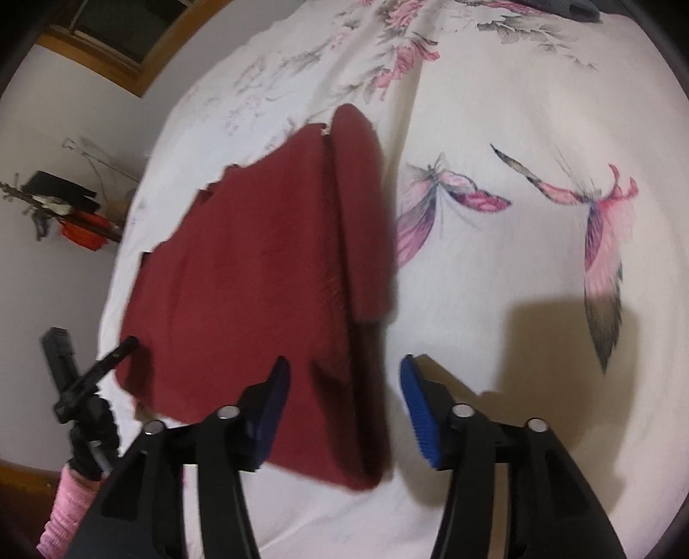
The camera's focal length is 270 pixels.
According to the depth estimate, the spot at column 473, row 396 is 4 in from the camera.
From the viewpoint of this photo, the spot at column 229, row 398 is 7 in away.
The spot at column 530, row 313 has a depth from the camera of 4 in.
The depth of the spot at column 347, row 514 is 5 in.
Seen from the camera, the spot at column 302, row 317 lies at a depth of 6 in.
